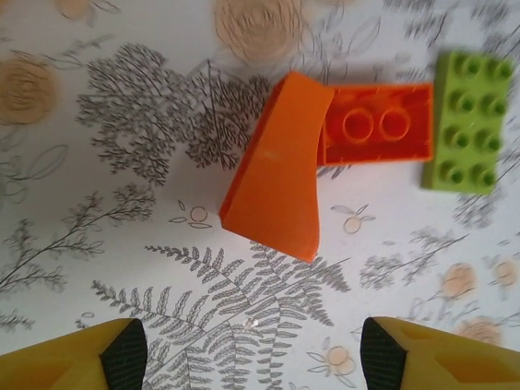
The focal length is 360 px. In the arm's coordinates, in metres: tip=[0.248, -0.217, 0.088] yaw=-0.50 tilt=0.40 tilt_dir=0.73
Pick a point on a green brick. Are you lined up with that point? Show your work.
Green brick: pixel (471, 87)
Going straight down, the gripper lands at: (229, 265)
Error right in the picture ≈ 0.110 m
Error up in the picture ≈ 0.081 m
Picture right, in the arm's axes = (cos(yaw), sin(yaw)) = (cos(-0.50), sin(-0.50)) = (0.878, -0.479)
Picture up, in the arm's axes = (-sin(yaw), cos(yaw)) = (0.479, 0.878)
Move = error right · picture right + error up · picture up = 0.110 · (0.878, -0.479) + 0.081 · (0.479, 0.878) = (0.135, 0.018) m
New position = tip + move = (0.248, -0.217) + (0.135, 0.018) = (0.383, -0.199) m
Distance to move = √(0.135² + 0.018²) = 0.136 m
Lined up (within 0.02 m)? 0.136 ≥ 0.02, so no
